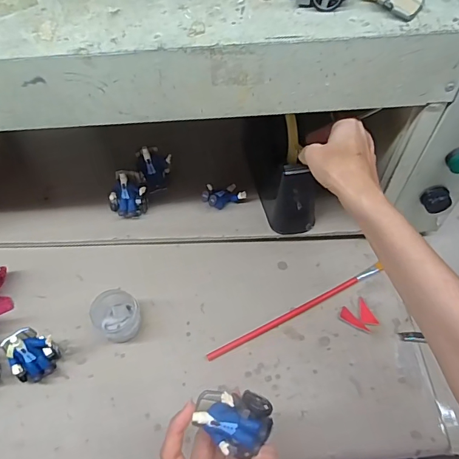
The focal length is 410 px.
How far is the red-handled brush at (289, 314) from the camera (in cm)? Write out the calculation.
Opposite edges: (206, 359), (381, 265)
Real size parallel to the image plane ≈ 24.3 cm
Size in the image = √((381 - 206)² + (359 - 265)²) = 199 px
Distance = focal length · real size / size in the image = 410 · 24.3 / 199 = 50.1 cm
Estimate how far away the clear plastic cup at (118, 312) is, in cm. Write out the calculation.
Opposite edges: (115, 288), (115, 342)
Real size parallel to the image plane ≈ 6.4 cm
Size in the image = 342 - 288 = 54 px
Distance = focal length · real size / size in the image = 410 · 6.4 / 54 = 48.6 cm
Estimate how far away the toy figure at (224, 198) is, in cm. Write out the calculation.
Opposite edges: (201, 196), (246, 197)
Real size parallel to the image plane ≈ 6.1 cm
Size in the image = √((246 - 201)² + (197 - 196)²) = 45 px
Distance = focal length · real size / size in the image = 410 · 6.1 / 45 = 55.6 cm
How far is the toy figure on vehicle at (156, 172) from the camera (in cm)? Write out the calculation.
Opposite edges: (151, 146), (151, 192)
Real size parallel to the image plane ≈ 6.4 cm
Size in the image = 192 - 146 = 46 px
Distance = focal length · real size / size in the image = 410 · 6.4 / 46 = 57.0 cm
